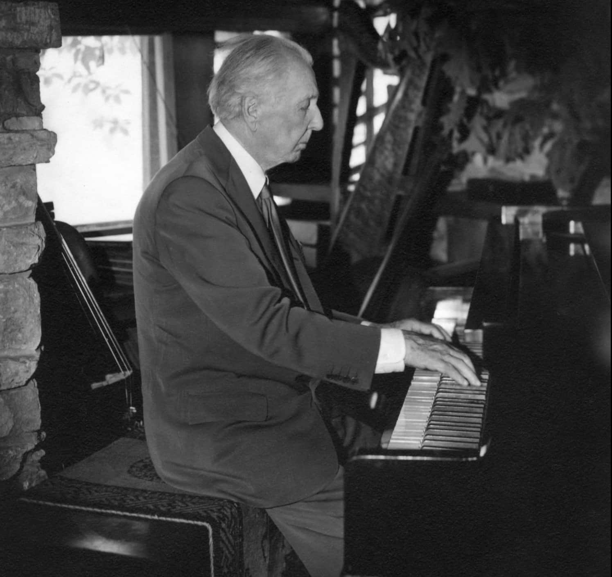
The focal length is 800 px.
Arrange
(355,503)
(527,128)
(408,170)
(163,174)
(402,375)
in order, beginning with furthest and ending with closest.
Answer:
(408,170), (527,128), (402,375), (163,174), (355,503)

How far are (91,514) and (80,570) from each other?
149 millimetres

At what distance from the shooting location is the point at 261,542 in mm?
2381

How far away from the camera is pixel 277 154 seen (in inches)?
83.8

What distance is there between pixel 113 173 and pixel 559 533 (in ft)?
10.8

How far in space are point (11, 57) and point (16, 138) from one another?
25cm

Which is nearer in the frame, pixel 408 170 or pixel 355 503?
pixel 355 503

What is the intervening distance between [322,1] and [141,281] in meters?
4.47

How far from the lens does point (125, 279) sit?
3814 mm

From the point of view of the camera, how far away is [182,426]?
2.07m

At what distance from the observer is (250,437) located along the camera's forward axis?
2033mm

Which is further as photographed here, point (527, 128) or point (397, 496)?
point (527, 128)

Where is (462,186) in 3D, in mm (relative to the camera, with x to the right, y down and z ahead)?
(1007, -655, 5168)

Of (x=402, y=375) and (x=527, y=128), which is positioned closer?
(x=402, y=375)

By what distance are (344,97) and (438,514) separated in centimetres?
434

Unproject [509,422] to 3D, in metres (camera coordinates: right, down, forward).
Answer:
(0.41, 0.27, 1.61)

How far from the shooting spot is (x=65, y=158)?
395 centimetres

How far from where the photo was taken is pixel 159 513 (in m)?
2.15

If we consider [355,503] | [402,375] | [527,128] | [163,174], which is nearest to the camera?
[355,503]

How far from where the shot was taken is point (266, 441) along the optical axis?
2.04m

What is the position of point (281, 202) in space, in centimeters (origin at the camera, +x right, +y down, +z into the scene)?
(-20, -71, 672)

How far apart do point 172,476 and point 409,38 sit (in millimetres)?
3465

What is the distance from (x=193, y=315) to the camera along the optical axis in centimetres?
202
